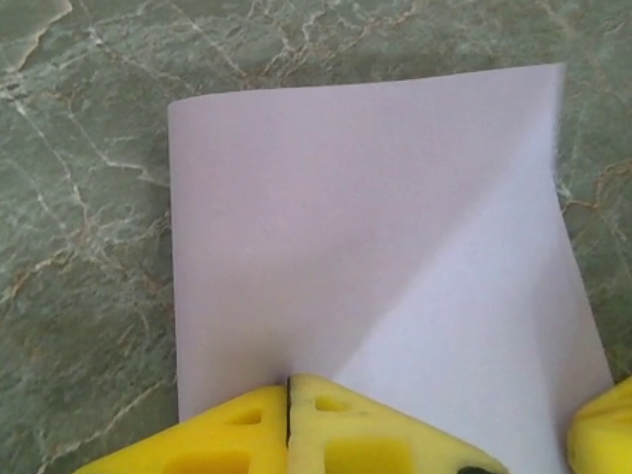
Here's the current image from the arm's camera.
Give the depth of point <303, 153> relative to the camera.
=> About 10.9 centimetres
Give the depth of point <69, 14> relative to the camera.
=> About 9.7 centimetres
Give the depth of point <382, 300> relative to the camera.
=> About 11.2 centimetres
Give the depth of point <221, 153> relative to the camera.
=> About 10.2 centimetres
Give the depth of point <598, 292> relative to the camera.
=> About 13.6 centimetres
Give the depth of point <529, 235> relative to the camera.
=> About 12.9 centimetres
